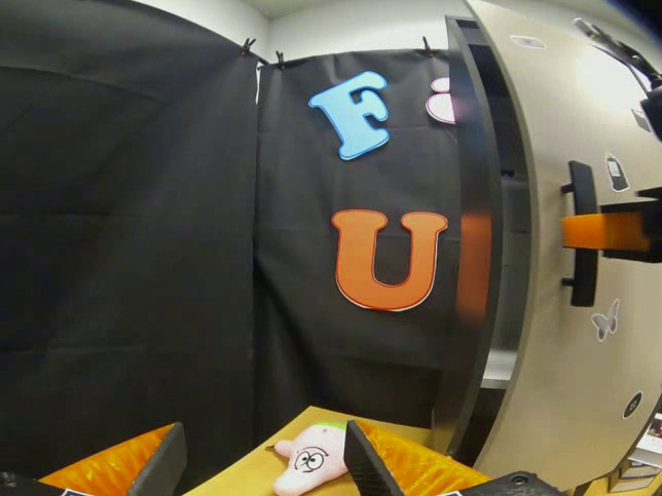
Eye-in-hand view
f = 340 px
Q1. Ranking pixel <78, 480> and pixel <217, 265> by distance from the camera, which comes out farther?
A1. Pixel <217, 265>

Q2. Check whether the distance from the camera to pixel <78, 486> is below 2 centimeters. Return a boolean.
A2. False

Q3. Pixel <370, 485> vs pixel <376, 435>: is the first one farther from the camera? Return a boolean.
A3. False

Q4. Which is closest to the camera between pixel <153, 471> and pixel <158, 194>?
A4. Pixel <153, 471>

